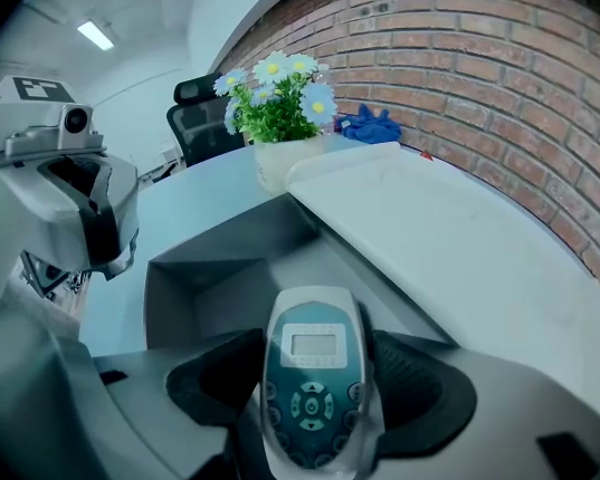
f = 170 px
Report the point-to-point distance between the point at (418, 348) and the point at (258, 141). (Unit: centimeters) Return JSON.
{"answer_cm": 24.5}

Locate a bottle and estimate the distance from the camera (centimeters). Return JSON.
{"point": null, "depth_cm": null}

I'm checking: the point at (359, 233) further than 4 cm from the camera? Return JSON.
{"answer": true}

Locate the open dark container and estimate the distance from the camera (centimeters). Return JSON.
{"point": [216, 272], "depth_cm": 13.6}

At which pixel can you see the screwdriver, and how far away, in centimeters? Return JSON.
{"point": null, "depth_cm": null}

